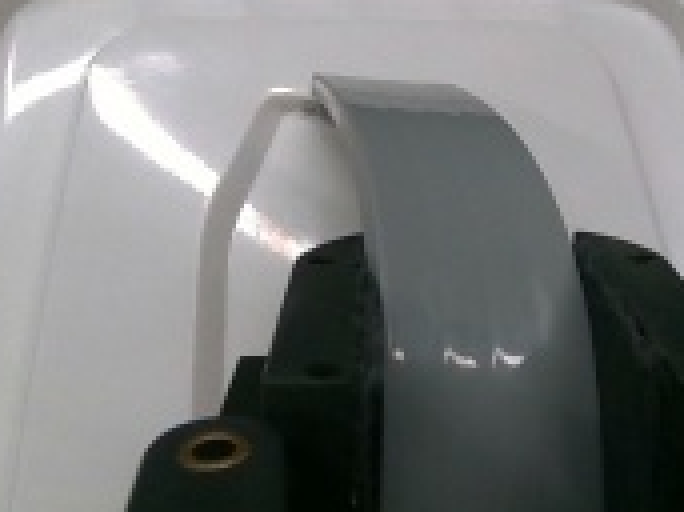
What's the as-the-crow-flies distance from pixel 266,434 to the grey strap handle near 466,246? Roughly is fine. Write numbers in words.
Answer:
three centimetres
nearer the camera? pixel 394,10 or pixel 406,414
Answer:
pixel 406,414
In this picture, how far from the camera is the grey strap handle near 466,246? Roughly is fine. Write numbers in words.
Answer:
nine centimetres
How far away does pixel 626,302 sit from the point where this was shot? Roughly is fine. Write numbers in words.
Answer:
eight centimetres
